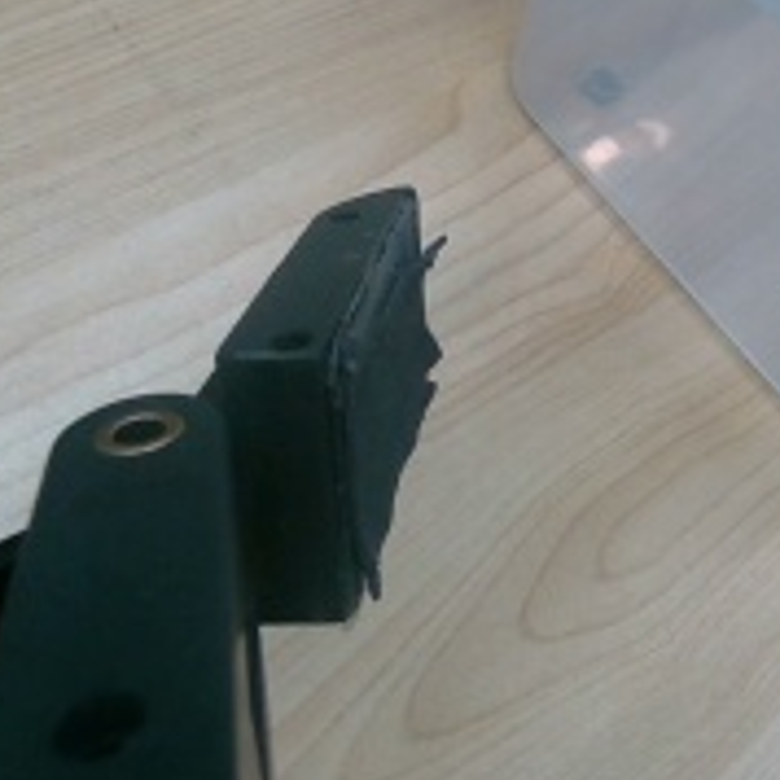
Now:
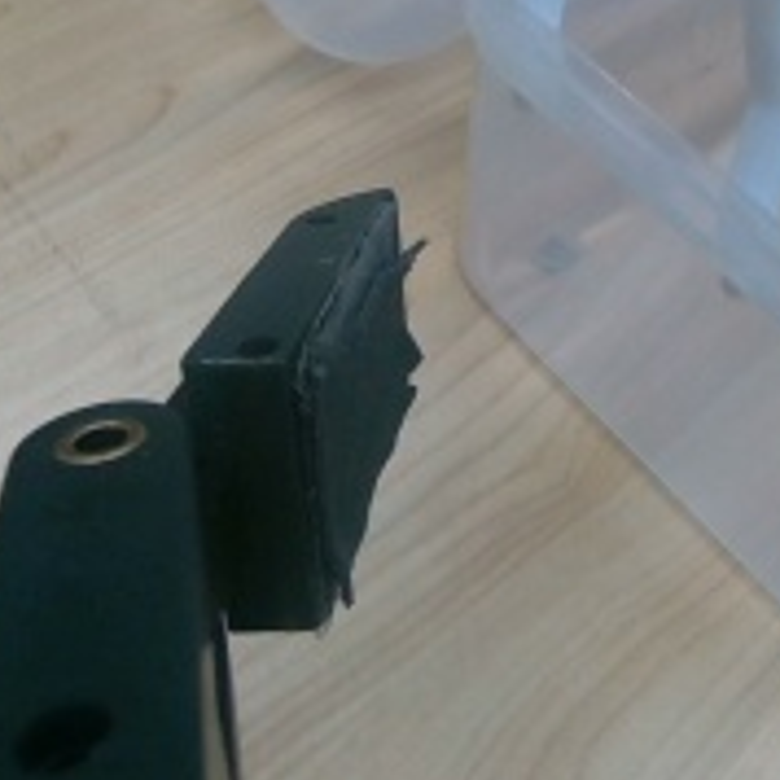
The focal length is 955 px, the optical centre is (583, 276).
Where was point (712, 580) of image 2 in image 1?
[739, 395]
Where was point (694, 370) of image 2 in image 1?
[748, 171]
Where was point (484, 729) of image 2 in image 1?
[514, 501]
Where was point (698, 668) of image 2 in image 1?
[722, 471]
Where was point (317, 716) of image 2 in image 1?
hidden
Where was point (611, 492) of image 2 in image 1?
[647, 307]
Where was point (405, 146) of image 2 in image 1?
out of view
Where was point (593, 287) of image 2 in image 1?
[653, 90]
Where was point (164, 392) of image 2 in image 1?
[217, 168]
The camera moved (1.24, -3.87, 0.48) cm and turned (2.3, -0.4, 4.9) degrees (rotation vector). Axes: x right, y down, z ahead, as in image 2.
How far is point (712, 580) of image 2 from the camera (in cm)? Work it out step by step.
In image 1: (739, 395)
Lens distortion: small
Without the rotation = (739, 395) rotated by (-2.3, 0.4, -4.9) degrees = (758, 420)
Parallax in y = 420 - 580 = -160 px
Pixels from centre = 420 - 276 = 144 px
Depth = (focal length · move down - pixels from centre · move ahead) / parallax = (955 · (-3.87) - 144 · 0.48) / (-160) = (-3695.85 - 69.12) / (-160) = -3764.97 / (-160) = 23.5 cm
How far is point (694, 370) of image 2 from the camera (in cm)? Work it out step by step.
In image 1: (748, 171)
Lens distortion: small
Without the rotation = (748, 171) rotated by (-2.3, 0.4, -4.9) degrees = (746, 196)
Parallax in y = 196 - 370 = -174 px
Pixels from centre = 196 - 276 = -80 px
Depth = (focal length · move down - pixels from centre · move ahead) / parallax = (955 · (-3.87) - (-80) · 0.48) / (-174) = (-3695.85 - (-38.4)) / (-174) = -3657.45 / (-174) = 21.0 cm
